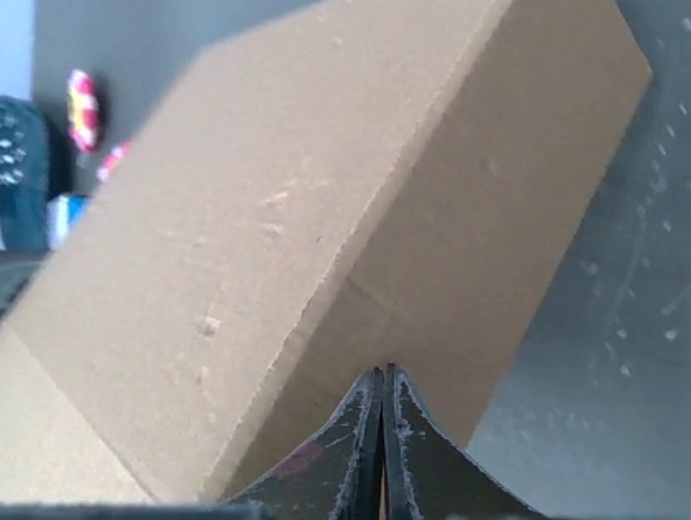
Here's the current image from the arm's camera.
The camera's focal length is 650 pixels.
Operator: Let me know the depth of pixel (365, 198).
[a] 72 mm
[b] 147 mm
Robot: [b] 147 mm
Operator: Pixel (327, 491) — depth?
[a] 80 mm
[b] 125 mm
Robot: [a] 80 mm
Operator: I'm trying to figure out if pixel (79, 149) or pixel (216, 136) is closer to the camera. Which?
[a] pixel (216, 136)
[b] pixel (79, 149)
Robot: [a] pixel (216, 136)
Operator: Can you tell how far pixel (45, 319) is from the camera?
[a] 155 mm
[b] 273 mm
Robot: [b] 273 mm
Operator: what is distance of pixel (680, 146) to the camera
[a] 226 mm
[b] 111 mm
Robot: [a] 226 mm
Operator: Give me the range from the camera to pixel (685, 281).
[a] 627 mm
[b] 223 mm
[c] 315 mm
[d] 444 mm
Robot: [b] 223 mm
